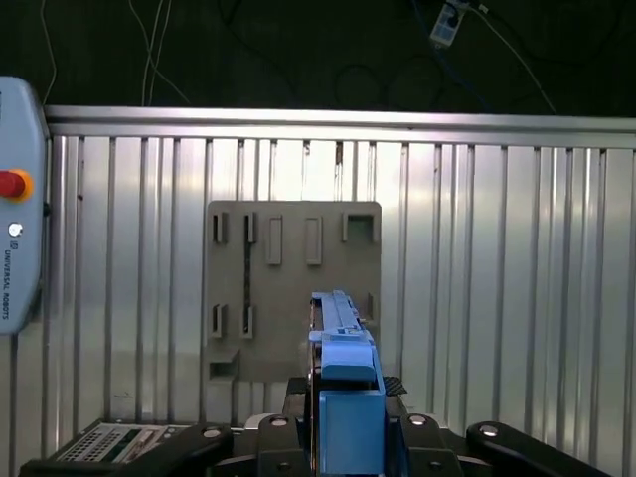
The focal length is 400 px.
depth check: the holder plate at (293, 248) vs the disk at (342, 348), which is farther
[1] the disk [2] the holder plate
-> 2
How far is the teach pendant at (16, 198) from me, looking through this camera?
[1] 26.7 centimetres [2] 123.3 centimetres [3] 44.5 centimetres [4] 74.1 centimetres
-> 3
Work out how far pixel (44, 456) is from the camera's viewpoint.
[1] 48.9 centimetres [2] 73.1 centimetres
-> 1
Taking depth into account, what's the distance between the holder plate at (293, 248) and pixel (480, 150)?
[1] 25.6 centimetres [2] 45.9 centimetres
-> 1
